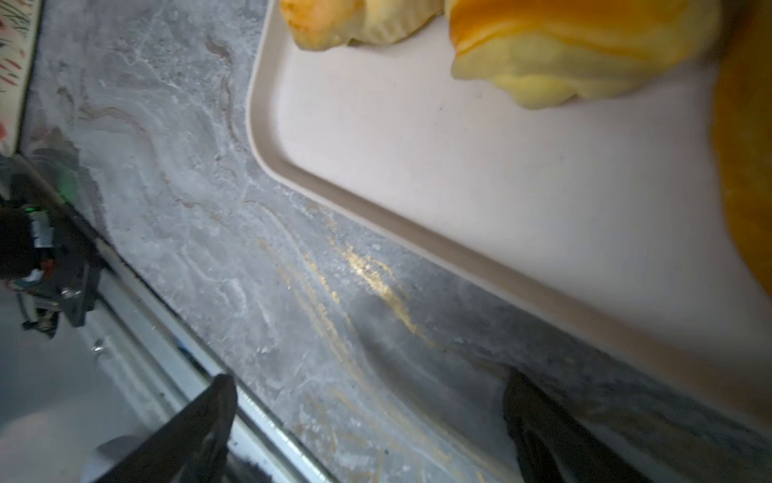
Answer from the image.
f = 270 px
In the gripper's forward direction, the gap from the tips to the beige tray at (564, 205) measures 0.024 m.
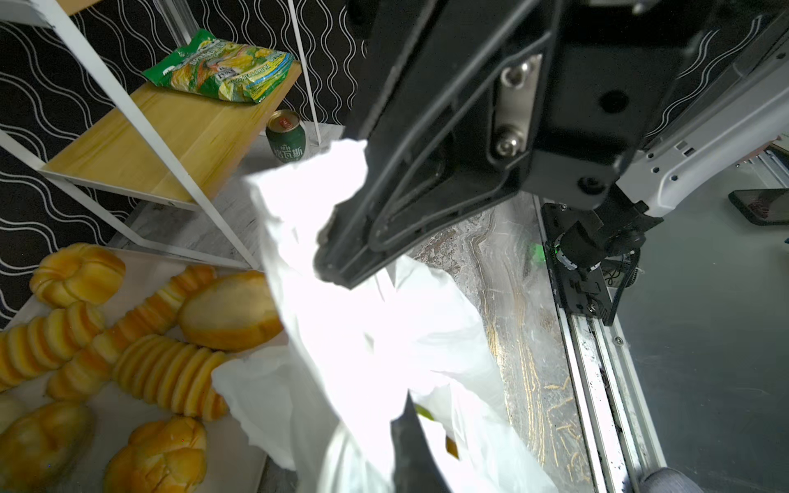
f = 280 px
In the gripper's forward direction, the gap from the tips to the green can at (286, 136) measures 0.399 m.
